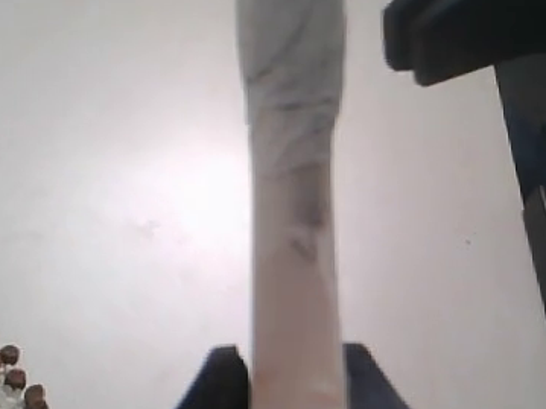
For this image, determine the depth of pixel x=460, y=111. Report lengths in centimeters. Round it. 62 centimeters
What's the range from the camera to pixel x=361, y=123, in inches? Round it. 22 inches
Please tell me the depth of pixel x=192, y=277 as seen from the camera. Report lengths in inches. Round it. 14 inches
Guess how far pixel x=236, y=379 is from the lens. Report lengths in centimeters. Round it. 10 centimeters
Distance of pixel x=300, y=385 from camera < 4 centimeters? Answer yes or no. no
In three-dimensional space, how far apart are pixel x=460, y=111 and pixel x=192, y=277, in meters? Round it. 0.34 meters
